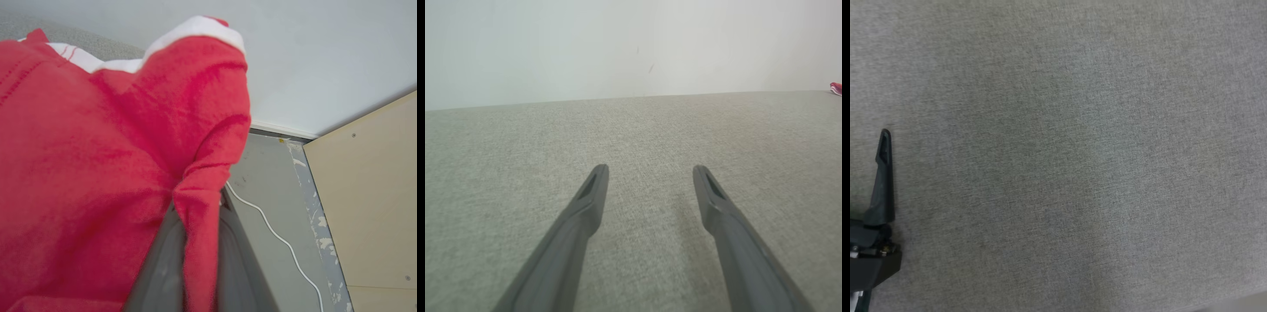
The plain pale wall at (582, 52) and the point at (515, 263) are 410mm apart.
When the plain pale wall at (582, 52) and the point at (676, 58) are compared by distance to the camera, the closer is the plain pale wall at (582, 52).
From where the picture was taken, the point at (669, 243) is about 95mm away.
